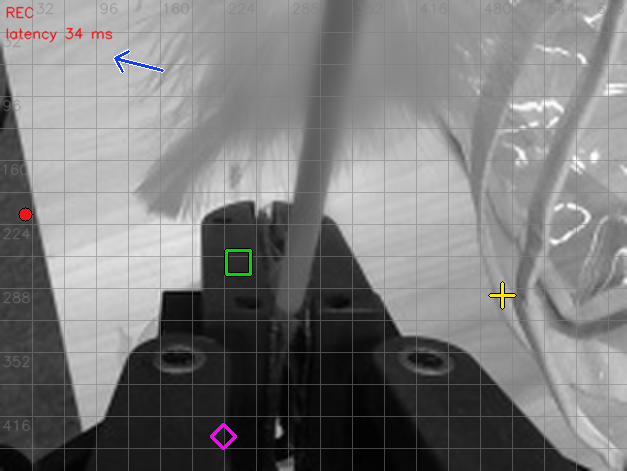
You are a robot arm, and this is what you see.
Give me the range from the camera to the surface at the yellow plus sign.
342 mm

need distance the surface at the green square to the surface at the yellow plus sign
267 mm

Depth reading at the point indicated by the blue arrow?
383 mm

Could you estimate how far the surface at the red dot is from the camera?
1031 mm

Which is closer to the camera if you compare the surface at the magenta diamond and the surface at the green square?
the surface at the magenta diamond

